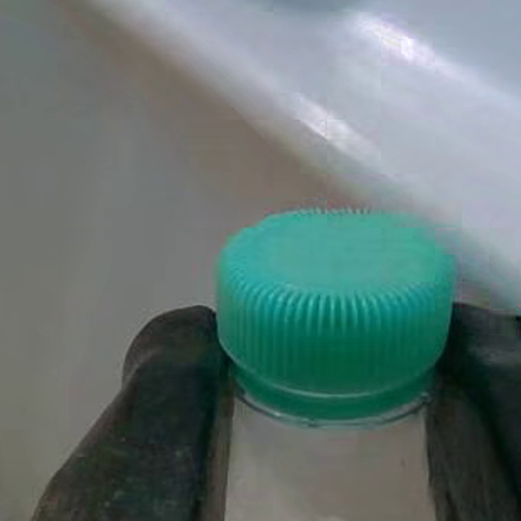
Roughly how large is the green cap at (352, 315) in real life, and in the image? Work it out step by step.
Actual size ≈ 2.8 cm
Endpoints: (218, 315), (451, 315)
Size in the image = 451 - 218 = 233 px
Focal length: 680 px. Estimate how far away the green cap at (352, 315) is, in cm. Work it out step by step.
Depth = focal length × actual size / size in the image = 680 × 2.8 / 233 = 8.2 cm
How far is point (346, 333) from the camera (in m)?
0.07
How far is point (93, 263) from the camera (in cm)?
29.4
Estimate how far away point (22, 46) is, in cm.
22.5
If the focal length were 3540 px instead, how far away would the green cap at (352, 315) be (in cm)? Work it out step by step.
Depth = focal length × actual size / size in the image = 3540 × 2.8 / 233 = 42.5 cm
